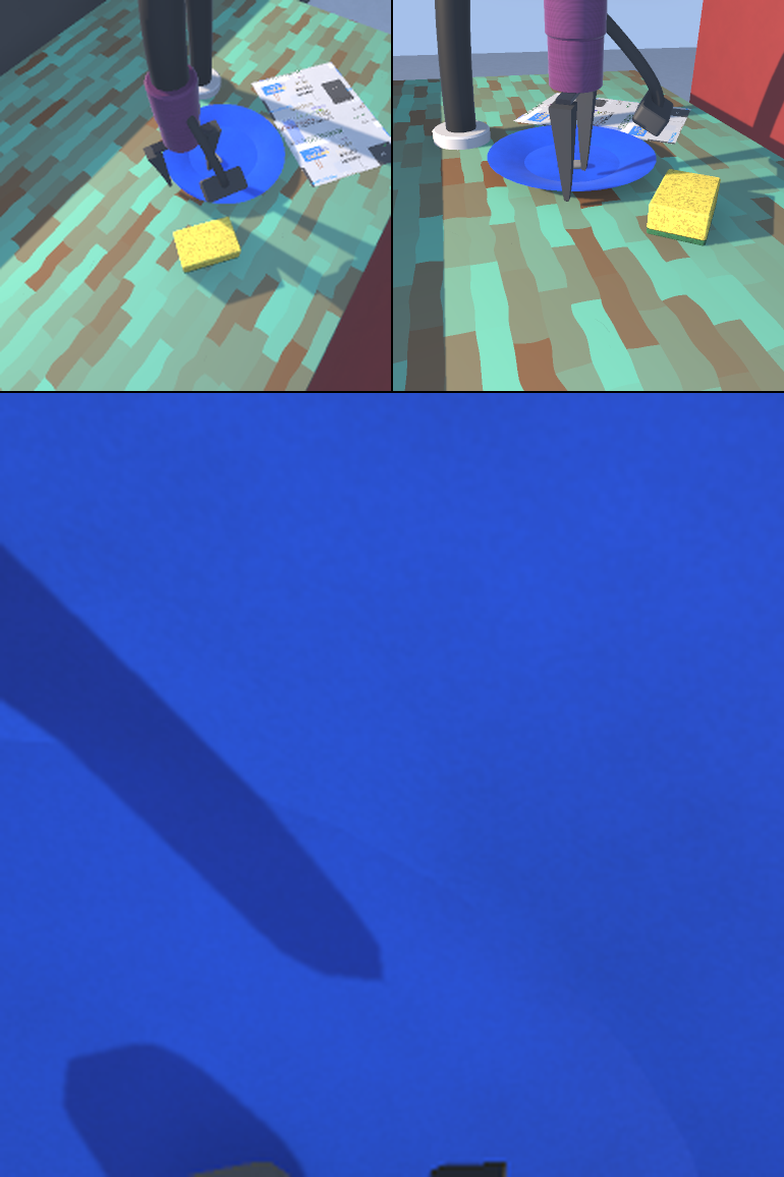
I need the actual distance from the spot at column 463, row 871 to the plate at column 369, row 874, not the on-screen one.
0.009 m
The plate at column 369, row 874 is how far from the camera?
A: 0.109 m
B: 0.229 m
A: 0.109 m
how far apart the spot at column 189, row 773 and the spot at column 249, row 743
0.008 m
